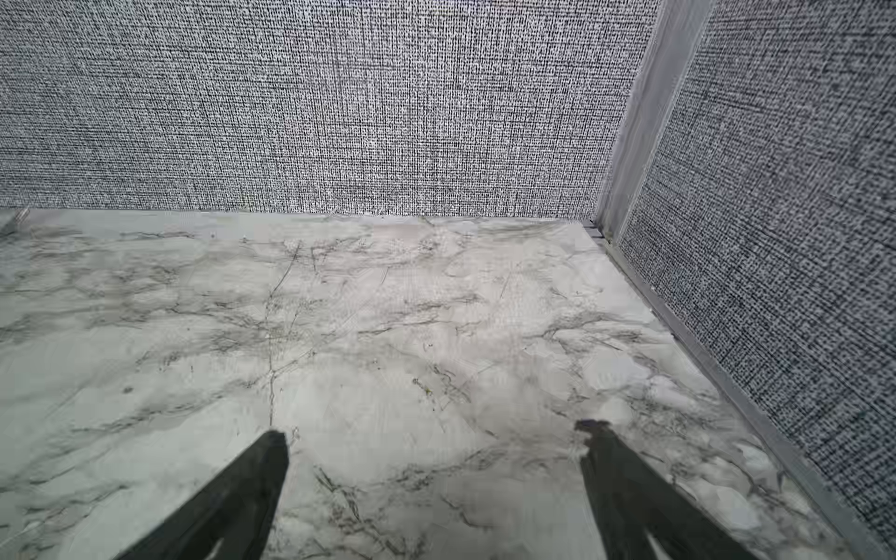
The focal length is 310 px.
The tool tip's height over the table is 0.109 m.
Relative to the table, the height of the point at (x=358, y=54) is 0.181 m.
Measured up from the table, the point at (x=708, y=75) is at 0.181 m.
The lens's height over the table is 0.206 m.
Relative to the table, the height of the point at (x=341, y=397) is 0.000 m.
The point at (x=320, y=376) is 0.000 m above the table.
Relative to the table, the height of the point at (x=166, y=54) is 0.172 m.
